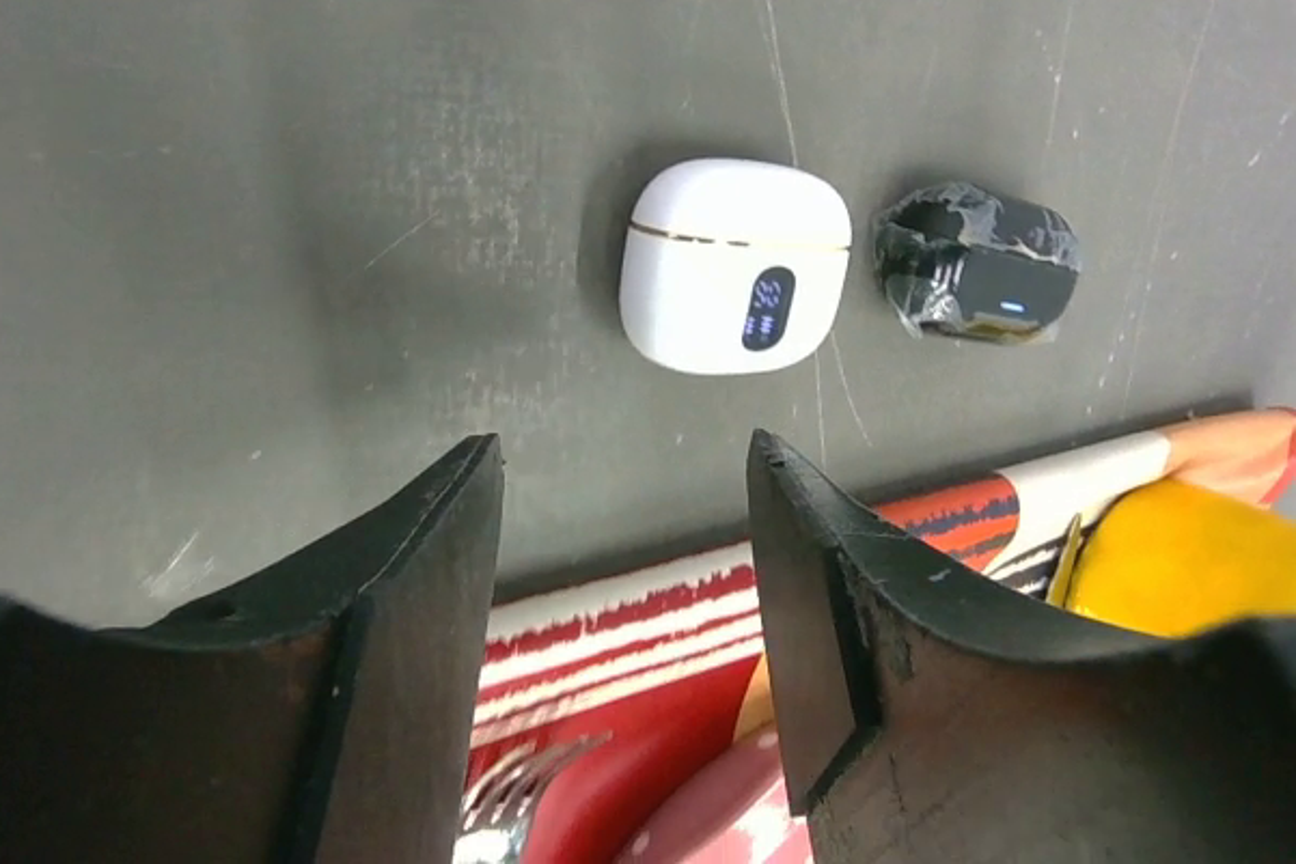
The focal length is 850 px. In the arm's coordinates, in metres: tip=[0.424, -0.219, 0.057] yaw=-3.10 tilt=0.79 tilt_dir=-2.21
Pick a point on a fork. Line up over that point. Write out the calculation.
Fork: pixel (503, 798)
Going straight down, the gripper lands at: (531, 397)
Error right in the image ≈ -0.012 m
Error up in the image ≈ -0.100 m
Image right, in the arm's axes = (cos(yaw), sin(yaw)) = (cos(-3.10), sin(-3.10)) = (-0.999, -0.042)
Image up, in the arm's axes = (-sin(yaw), cos(yaw)) = (0.042, -0.999)
Move = error right · image right + error up · image up = -0.012 · (-0.999, -0.042) + (-0.100) · (0.042, -0.999) = (0.008, 0.100) m
Target = tip + move = (0.424, -0.219) + (0.008, 0.100) = (0.432, -0.119) m
Length of the move = √(0.008² + 0.100²) = 0.100 m
Lined up already (within 0.02 m)? 0.100 ≥ 0.02, so no
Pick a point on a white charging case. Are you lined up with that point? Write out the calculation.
White charging case: pixel (738, 244)
Going straight down, the gripper lands at: (531, 397)
Error right in the image ≈ 0.034 m
Error up in the image ≈ 0.033 m
Image right, in the arm's axes = (cos(yaw), sin(yaw)) = (cos(-3.10), sin(-3.10)) = (-0.999, -0.042)
Image up, in the arm's axes = (-sin(yaw), cos(yaw)) = (0.042, -0.999)
Move = error right · image right + error up · image up = 0.034 · (-0.999, -0.042) + 0.033 · (0.042, -0.999) = (-0.033, -0.034) m
Target = tip + move = (0.424, -0.219) + (-0.033, -0.034) = (0.391, -0.253) m
Length of the move = √((-0.033)² + (-0.034)²) = 0.047 m
Lined up (within 0.02 m)? 0.047 ≥ 0.02, so no
